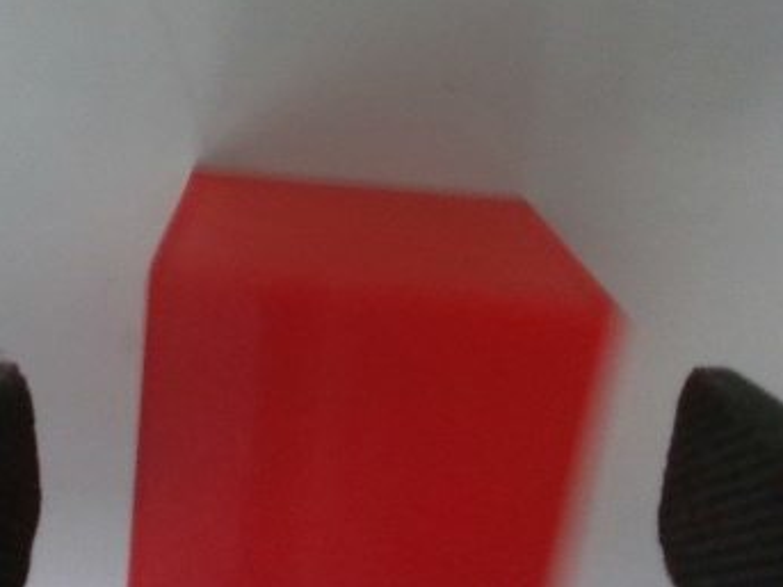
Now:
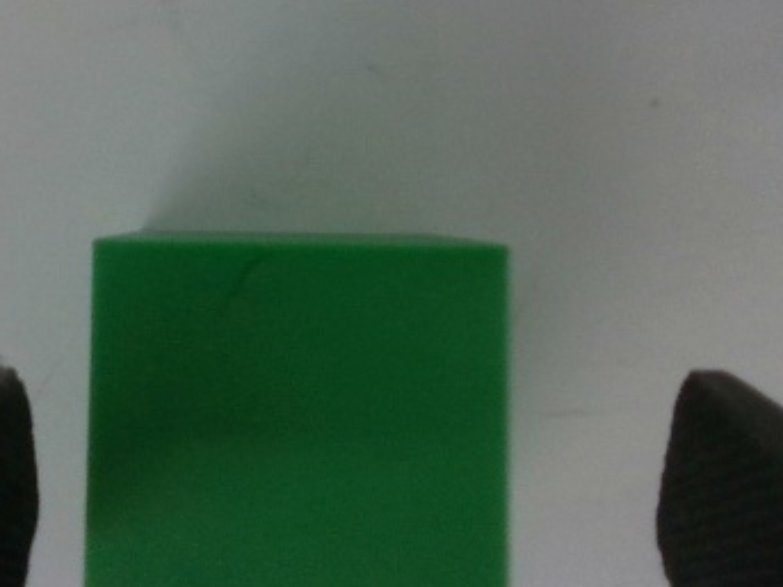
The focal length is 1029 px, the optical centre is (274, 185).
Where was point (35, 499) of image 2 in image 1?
on the gripper
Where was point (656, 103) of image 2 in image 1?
out of view
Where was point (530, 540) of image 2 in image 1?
out of view
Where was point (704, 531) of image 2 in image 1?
on the gripper
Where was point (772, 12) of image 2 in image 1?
out of view
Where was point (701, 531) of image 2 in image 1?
on the gripper
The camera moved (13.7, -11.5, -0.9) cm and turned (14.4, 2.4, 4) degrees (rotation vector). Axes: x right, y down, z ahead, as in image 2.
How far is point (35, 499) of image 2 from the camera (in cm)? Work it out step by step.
Same point in image 1: it moves with the camera, so can't triangulate
Depth by eye ≈ 12.3 cm
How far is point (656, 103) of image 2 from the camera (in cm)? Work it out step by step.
Same point in image 1: out of view, so can't triangulate
Depth by eye ≈ 17.0 cm
